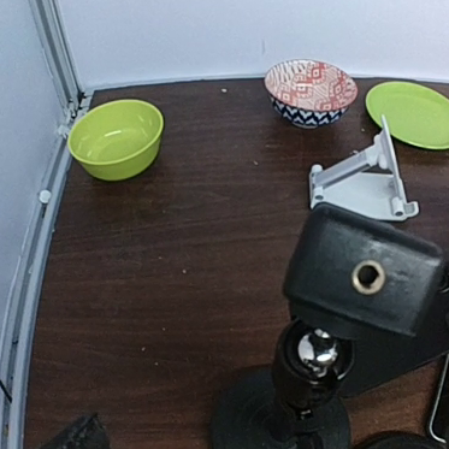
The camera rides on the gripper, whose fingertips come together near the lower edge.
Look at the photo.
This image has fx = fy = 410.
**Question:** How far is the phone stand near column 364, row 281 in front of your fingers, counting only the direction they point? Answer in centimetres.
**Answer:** 1.6

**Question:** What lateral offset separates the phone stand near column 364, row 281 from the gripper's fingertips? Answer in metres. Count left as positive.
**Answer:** -0.020

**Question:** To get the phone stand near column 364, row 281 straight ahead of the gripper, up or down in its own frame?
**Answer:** up

